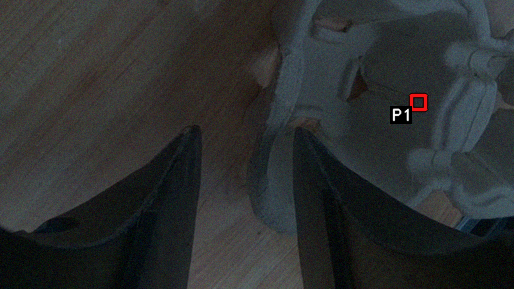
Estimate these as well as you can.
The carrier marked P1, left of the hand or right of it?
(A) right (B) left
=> A
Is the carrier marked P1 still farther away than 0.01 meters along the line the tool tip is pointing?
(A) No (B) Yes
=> B
